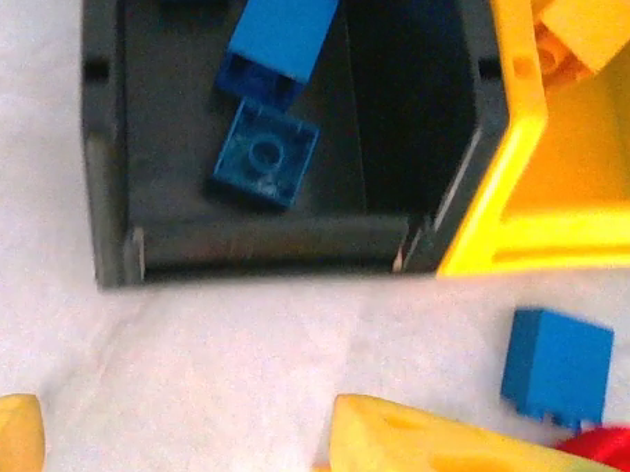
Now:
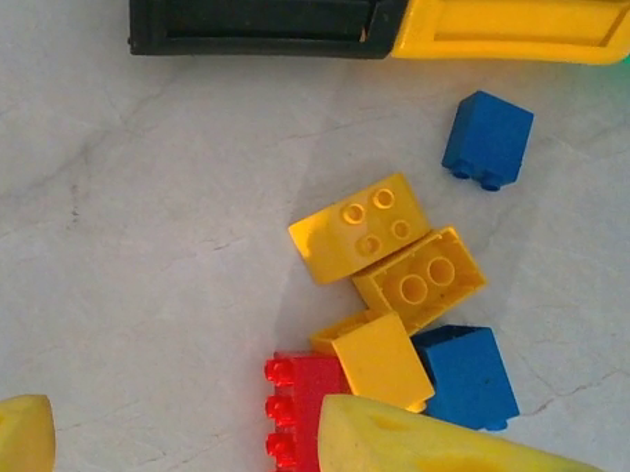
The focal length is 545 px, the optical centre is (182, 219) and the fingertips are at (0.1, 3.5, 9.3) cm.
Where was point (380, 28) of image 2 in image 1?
[422, 254]
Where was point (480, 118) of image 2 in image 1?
[546, 339]
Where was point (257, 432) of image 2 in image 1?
out of view
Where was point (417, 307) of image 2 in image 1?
out of view
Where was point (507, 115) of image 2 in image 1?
[581, 333]
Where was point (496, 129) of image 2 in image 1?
[568, 353]
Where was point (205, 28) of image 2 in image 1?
[194, 259]
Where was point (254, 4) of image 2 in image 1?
[258, 232]
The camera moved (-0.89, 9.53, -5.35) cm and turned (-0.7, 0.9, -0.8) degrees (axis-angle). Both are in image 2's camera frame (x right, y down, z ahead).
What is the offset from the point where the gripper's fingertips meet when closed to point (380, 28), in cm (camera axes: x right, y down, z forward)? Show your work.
Same point in image 1: (422, 254)
Lens distortion: small
Without the rotation = (422, 254) rotated by (0.7, -0.9, 0.8) degrees = (411, 250)
Shift in y = 250 − 28 = 222 px
Pixels from centre = 250 − 219 = 31 px
Depth = (focal length × move down − pixels from centre × move ahead) / shift = (545 × 9.53 − 31 × (-5.35)) / 222 = (5193.85 − (-165.85)) / 222 = 5359.7 / 222 = 24.1 cm
Right of the camera ≈ 8.8 cm
Down from the camera ≈ -8.6 cm
Offset = (right, down, depth) − fingertips = (8.8, -8.6, 24.1) − (0.1, 3.5, 9.3) = (8.7, -12.1, 14.8) cm
Between the fingers? no
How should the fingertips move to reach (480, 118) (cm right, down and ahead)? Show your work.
Same point in image 1: (546, 339)
Lens distortion: small
Without the rotation = (546, 339) rotated by (0.7, -0.9, 0.8) degrees = (531, 336)
Shift in y = 336 − 118 = 218 px
Pixels from centre = 336 − 219 = 117 px
Depth = (focal length × move down − pixels from centre × move ahead) / shift = (545 × 9.53 − 117 × (-5.35)) / 218 = (5193.85 − (-625.95)) / 218 = 5819.8 / 218 = 26.7 cm
Right of the camera ≈ 14.7 cm
Down from the camera ≈ -5.1 cm
Offset = (right, down, depth) − fingertips = (14.7, -5.1, 26.7) − (0.1, 3.5, 9.3) = (14.6, -8.6, 17.4) cm
Between the fingers? no
